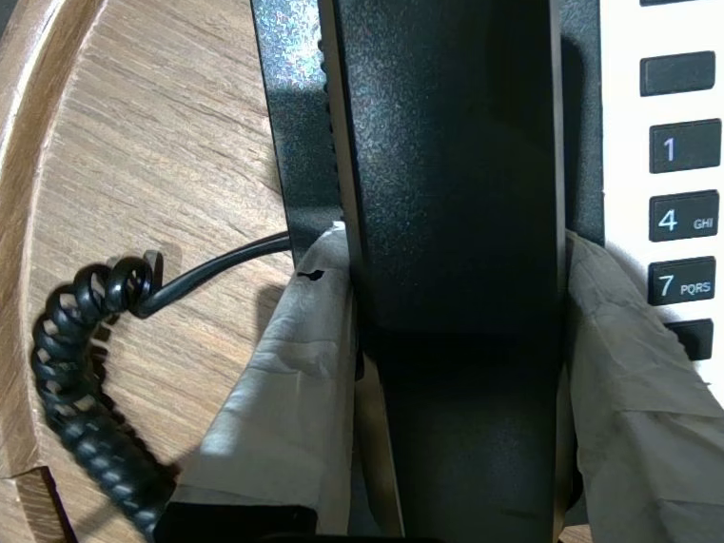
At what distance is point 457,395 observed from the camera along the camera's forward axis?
0.297 feet

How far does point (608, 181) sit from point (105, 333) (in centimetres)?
15.1

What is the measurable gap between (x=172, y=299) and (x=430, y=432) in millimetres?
119

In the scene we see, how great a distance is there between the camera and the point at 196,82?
0.178 m

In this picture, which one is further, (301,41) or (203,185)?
(203,185)

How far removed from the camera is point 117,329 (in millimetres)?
194

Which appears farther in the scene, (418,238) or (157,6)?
(157,6)

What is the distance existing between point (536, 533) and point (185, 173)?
0.449 ft

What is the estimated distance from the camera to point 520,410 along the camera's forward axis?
90 millimetres

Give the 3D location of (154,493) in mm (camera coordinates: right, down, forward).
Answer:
(-62, 67, 191)

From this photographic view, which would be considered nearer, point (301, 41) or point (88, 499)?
point (301, 41)

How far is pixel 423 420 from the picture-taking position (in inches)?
3.62

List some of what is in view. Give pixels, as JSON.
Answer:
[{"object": "phone handset", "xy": [454, 119]}]

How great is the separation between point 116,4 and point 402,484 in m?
0.152

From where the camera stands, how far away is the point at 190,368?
19.4 centimetres

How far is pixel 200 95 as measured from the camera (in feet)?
0.586

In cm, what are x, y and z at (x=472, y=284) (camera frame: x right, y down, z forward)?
(1.5, 0.2, 8.5)

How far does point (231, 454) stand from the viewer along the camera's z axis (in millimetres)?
60
